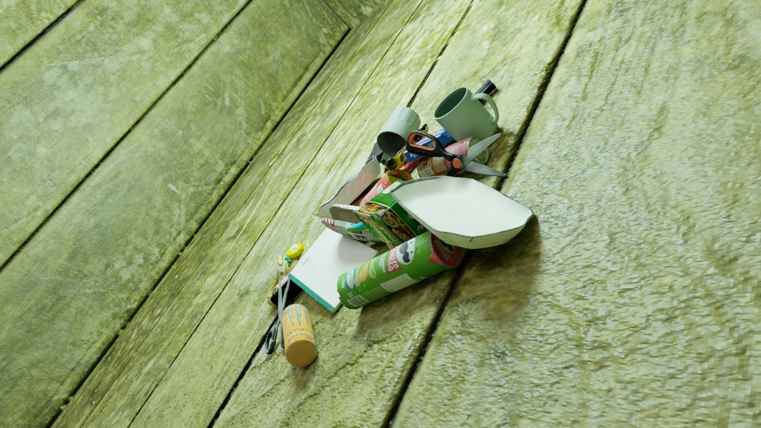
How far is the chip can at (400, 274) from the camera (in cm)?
91.4
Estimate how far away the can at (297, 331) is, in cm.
104.8
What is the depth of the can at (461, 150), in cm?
104.7
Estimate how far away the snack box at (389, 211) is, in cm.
99.5
